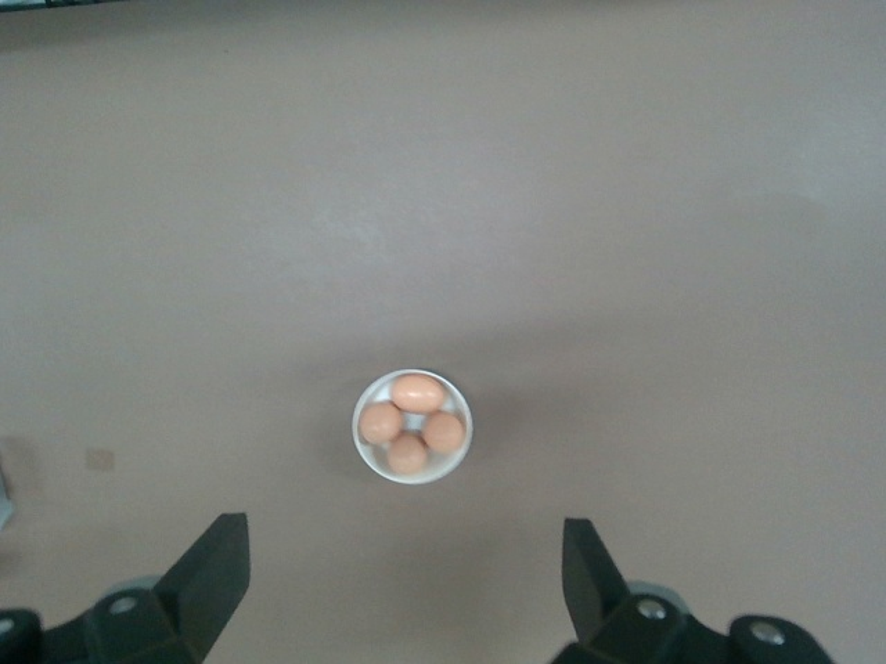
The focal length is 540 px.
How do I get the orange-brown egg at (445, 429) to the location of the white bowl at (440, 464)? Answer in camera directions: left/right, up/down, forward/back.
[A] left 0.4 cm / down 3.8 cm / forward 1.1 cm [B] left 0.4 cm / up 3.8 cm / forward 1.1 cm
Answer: [A] left 0.4 cm / down 3.8 cm / forward 1.1 cm
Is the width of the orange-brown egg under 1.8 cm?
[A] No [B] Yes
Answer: [A] No
